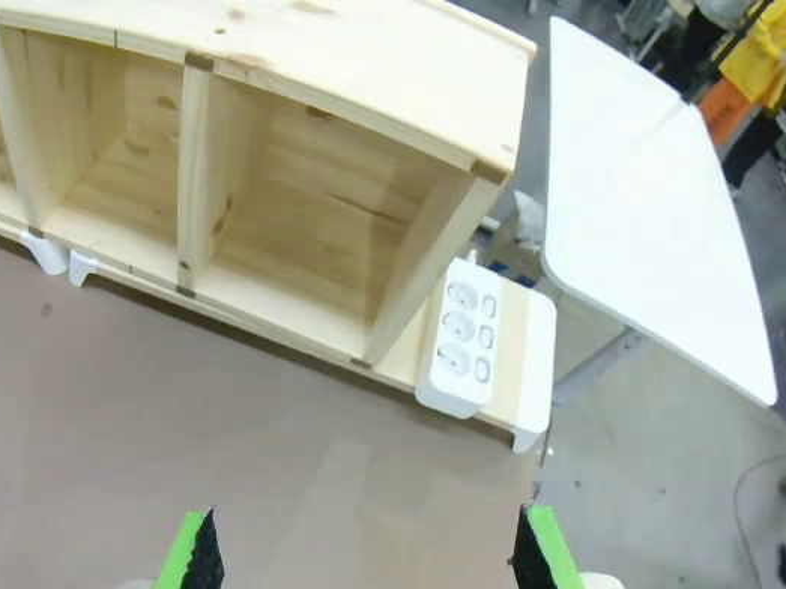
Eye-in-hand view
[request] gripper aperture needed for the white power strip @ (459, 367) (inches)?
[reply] roughly 3.1 in
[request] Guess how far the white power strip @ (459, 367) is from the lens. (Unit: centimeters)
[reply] roughly 53.5 cm
